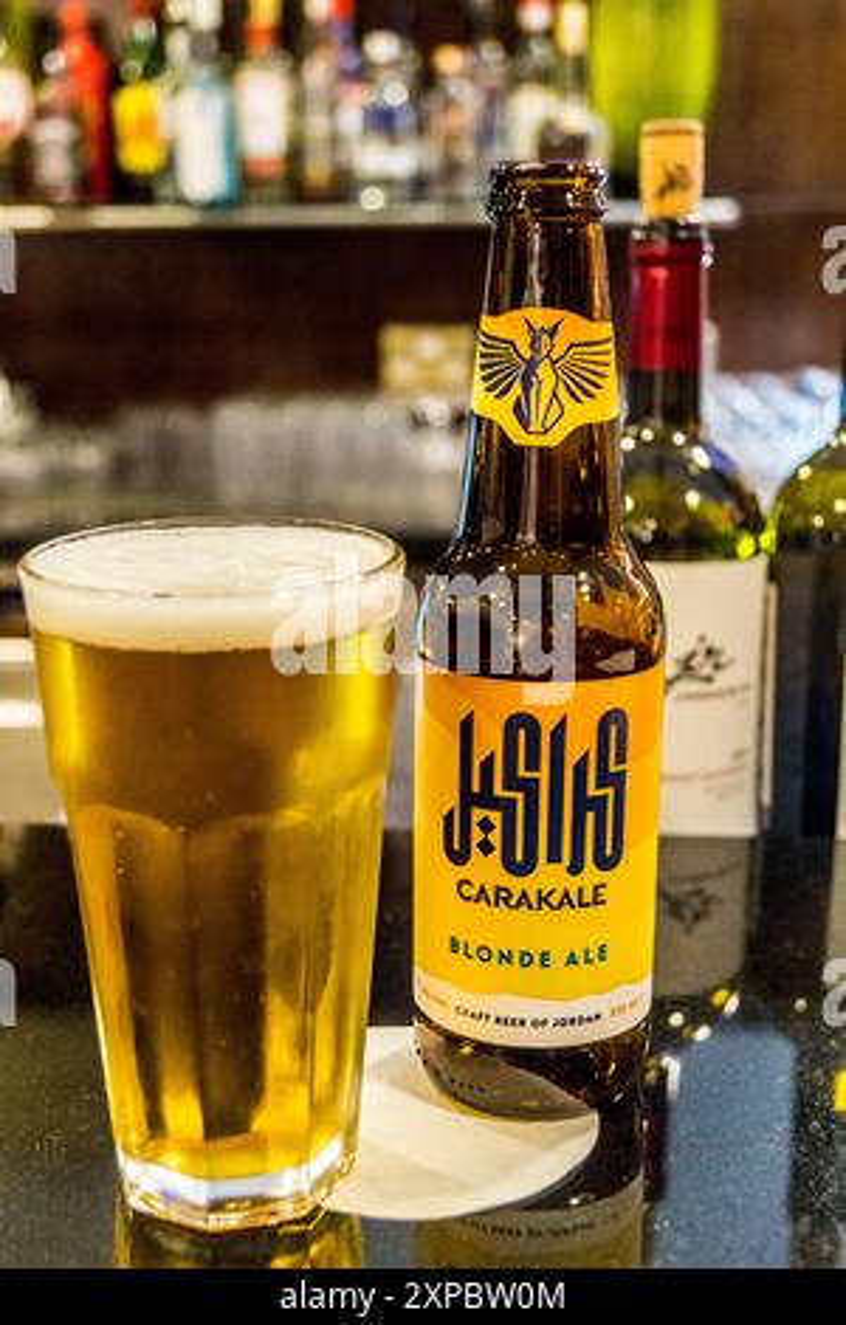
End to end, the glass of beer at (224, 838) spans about 15.3 centimeters.
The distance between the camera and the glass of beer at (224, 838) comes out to 52.8 centimeters.
